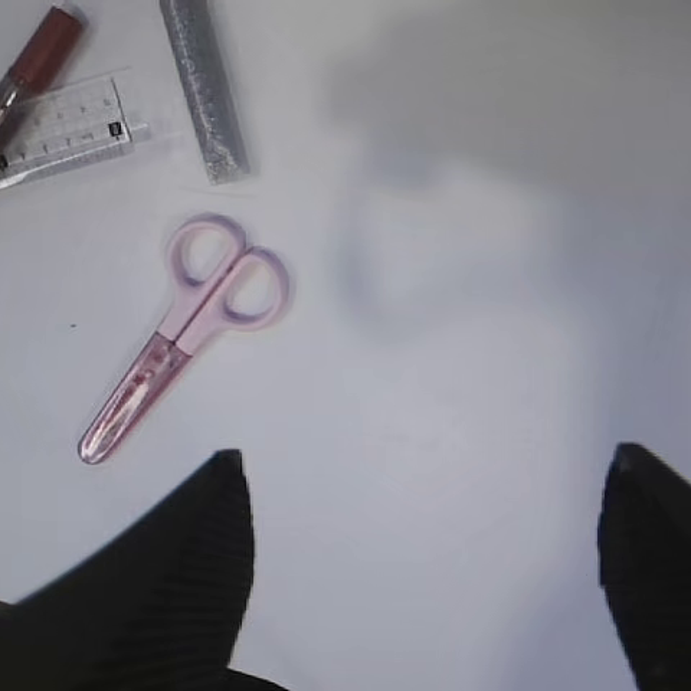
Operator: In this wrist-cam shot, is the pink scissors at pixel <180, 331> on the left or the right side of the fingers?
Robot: Left
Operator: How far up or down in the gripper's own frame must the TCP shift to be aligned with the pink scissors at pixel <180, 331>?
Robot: Down 56 millimetres
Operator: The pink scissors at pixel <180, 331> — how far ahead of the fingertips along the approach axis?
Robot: 173 millimetres
